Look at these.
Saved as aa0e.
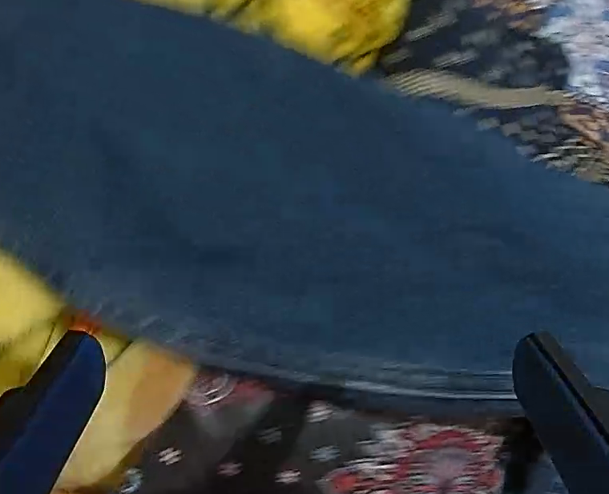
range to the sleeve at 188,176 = 17cm
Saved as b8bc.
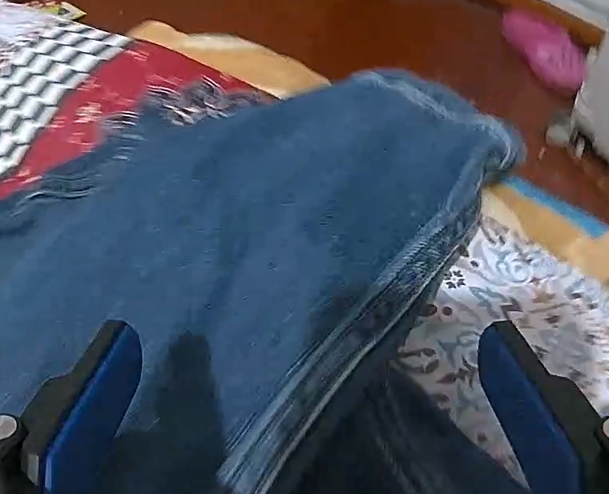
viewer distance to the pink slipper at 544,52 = 87cm
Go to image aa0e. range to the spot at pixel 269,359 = 17cm
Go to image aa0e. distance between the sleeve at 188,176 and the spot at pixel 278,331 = 6cm
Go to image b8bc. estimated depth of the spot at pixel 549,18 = 89cm
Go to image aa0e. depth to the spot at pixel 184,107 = 17cm
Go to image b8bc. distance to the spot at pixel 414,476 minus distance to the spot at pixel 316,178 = -5cm
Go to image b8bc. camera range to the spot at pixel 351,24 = 101cm
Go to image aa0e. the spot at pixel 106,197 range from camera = 16cm
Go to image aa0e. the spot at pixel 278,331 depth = 18cm
